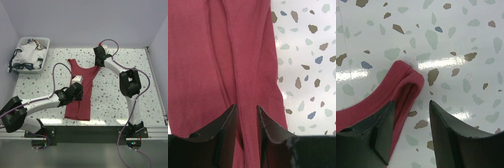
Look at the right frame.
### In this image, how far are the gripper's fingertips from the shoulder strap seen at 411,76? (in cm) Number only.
4.3

